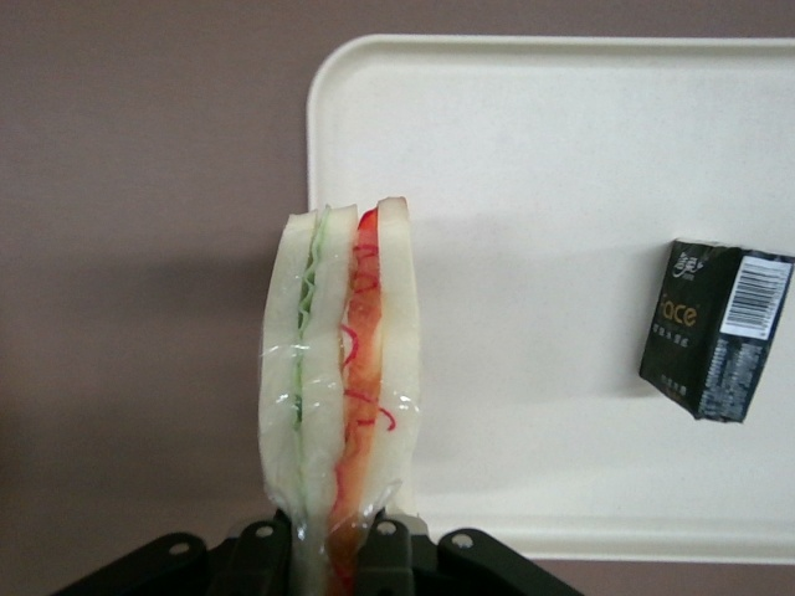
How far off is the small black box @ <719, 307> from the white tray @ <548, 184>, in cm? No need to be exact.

It comes to 10 centimeters.

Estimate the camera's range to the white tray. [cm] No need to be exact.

Around 24 centimeters.

